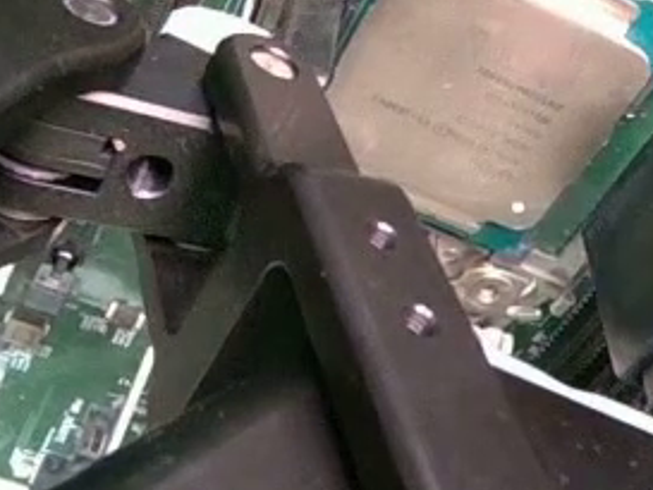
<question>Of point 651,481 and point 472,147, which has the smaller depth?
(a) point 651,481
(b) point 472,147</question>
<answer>a</answer>
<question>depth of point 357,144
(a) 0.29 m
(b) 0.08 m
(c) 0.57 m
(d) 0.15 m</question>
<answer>d</answer>
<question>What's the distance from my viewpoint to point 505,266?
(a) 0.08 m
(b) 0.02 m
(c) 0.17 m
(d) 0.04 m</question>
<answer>c</answer>
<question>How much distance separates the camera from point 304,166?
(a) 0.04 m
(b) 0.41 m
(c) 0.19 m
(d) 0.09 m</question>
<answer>d</answer>
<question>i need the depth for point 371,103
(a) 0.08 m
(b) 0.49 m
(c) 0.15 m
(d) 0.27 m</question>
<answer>c</answer>
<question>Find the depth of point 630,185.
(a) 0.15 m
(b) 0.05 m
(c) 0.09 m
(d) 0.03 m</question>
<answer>a</answer>
